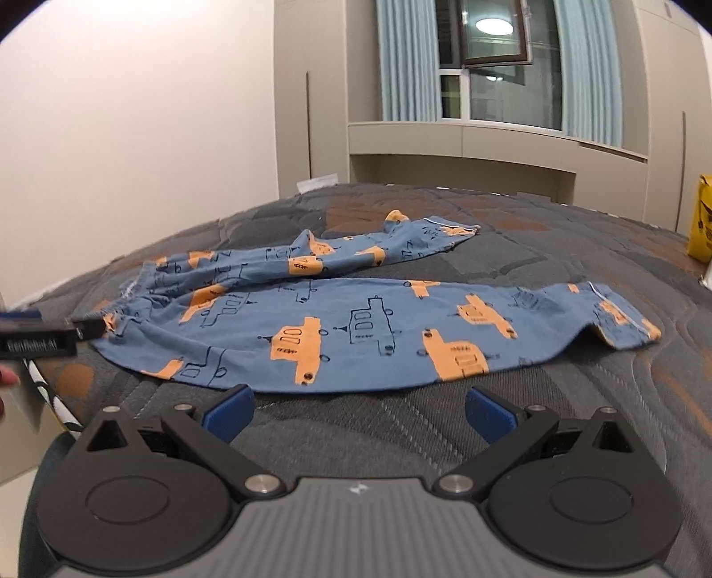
Query: In this picture, how far from the camera is the point at x=463, y=429?
Result: about 18.7 cm
Query: Estimate how far from the lens the point at x=107, y=390 is.
Result: about 20.4 cm
Query: Can you tell how far the point at x=285, y=428 is from the camera?
Result: about 18.7 cm
